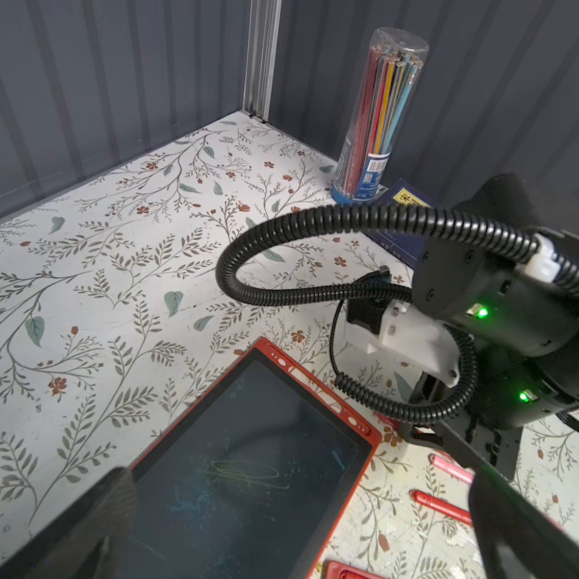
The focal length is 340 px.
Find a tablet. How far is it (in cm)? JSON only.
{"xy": [246, 479], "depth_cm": 26.4}
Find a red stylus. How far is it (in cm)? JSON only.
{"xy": [420, 497], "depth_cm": 28.2}
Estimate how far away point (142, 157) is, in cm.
49.3
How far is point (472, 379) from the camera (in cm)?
20.6
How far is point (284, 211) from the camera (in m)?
0.48
